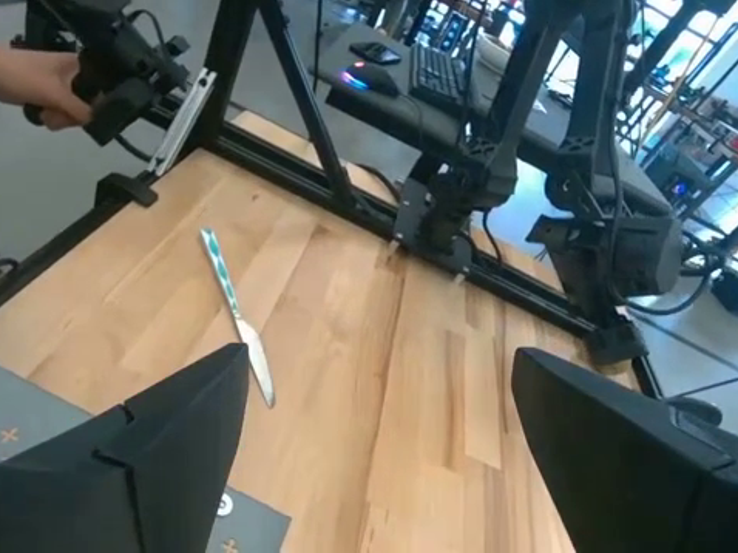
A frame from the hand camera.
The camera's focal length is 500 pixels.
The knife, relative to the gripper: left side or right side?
Left.

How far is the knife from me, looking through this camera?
49.0 cm.

